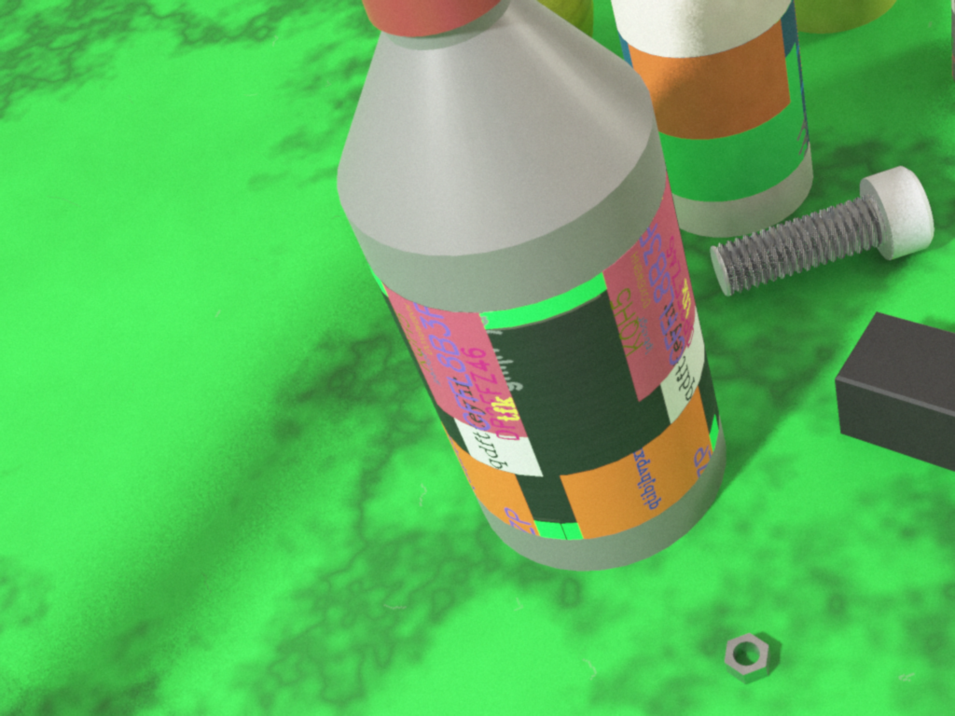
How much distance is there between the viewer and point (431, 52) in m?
0.25

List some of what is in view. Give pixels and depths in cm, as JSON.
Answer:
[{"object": "nut", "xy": [741, 648], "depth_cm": 31.3}]

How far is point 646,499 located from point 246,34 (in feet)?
1.09

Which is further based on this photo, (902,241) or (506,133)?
(902,241)

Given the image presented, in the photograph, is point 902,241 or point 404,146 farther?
point 902,241

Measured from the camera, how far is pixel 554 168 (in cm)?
25.5

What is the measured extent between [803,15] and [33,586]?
316 mm

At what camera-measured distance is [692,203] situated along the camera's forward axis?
403mm

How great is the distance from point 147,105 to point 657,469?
12.73 inches

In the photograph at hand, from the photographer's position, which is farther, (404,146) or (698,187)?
(698,187)

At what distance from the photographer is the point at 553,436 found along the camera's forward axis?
30.0 centimetres

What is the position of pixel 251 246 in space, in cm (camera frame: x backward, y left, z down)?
(-46.9, 8.1, -4.0)

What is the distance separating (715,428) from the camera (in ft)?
1.11

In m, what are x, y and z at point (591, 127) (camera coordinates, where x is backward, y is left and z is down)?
(-0.258, -0.022, -0.045)

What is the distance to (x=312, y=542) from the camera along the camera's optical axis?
1.222 ft

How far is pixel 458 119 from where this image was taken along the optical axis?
251 millimetres

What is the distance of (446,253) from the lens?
26.0 cm

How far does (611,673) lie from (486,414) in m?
0.07
